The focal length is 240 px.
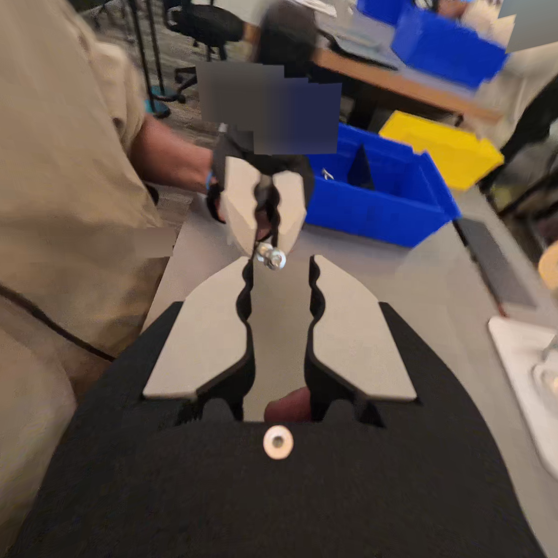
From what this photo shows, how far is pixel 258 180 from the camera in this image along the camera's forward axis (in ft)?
0.649

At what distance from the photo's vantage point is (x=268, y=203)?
0.723 feet

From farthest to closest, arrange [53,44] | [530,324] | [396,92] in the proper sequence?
[396,92]
[530,324]
[53,44]

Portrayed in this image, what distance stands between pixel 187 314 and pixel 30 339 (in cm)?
24.0

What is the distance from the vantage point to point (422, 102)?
67.1cm

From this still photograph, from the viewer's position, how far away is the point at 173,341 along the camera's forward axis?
0.251 feet

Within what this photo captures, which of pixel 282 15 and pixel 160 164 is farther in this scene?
pixel 160 164

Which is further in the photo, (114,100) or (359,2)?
(359,2)

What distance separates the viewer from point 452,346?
0.377m

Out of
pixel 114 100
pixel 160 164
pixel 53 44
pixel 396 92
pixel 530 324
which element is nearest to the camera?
pixel 53 44

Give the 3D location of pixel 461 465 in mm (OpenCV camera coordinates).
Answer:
(38, 39, 49)

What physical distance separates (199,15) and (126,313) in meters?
2.351

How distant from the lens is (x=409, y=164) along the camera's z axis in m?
0.531

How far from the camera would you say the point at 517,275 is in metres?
0.521

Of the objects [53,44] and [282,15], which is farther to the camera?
[53,44]

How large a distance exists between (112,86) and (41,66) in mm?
83

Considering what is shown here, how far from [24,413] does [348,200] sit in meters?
0.453

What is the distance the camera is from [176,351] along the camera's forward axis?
0.240 feet

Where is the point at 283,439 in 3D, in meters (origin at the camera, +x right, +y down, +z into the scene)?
(0.001, 0.034, 0.051)

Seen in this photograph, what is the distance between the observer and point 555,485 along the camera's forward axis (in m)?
0.297

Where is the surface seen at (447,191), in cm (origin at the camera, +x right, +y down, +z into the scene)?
(31.0, -16.1, 43.6)

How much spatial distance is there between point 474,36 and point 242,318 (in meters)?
1.030

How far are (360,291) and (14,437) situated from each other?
1.019ft
